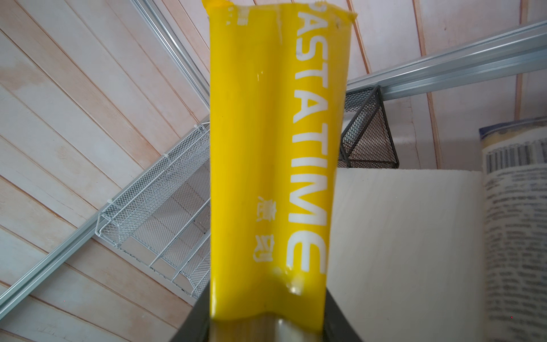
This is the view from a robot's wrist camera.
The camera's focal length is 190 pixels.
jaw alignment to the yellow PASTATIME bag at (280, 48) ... 0.005 metres to the right; 0.093 metres up.
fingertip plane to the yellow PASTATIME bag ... 0.009 metres.
